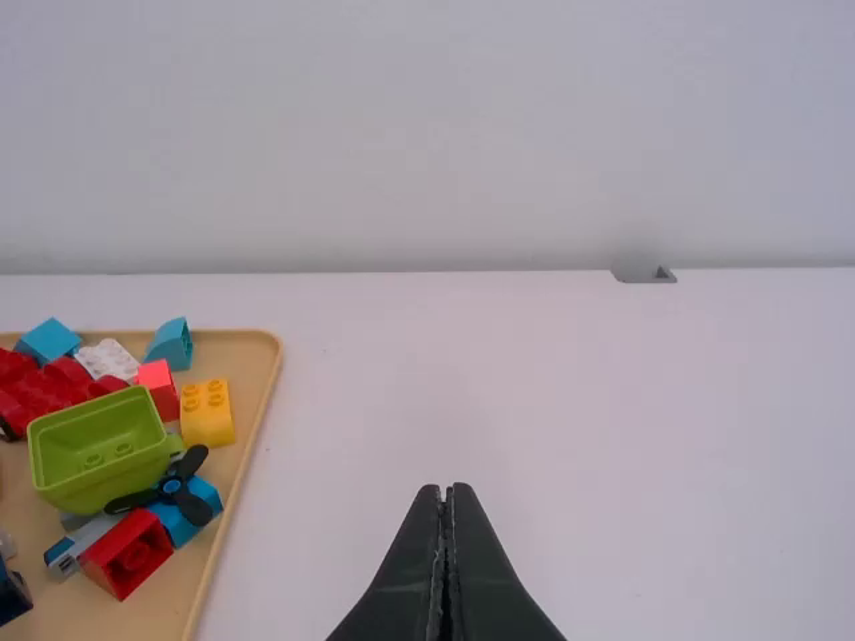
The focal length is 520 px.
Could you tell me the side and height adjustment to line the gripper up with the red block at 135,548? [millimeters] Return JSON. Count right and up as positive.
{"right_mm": -156, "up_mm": -146}
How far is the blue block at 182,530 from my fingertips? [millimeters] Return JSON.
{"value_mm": 247}
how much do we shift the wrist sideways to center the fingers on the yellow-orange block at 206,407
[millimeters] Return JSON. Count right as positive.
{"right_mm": -159}
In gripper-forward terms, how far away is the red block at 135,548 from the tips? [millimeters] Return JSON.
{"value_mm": 117}
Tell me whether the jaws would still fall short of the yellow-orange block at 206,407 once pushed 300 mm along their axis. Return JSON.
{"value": false}
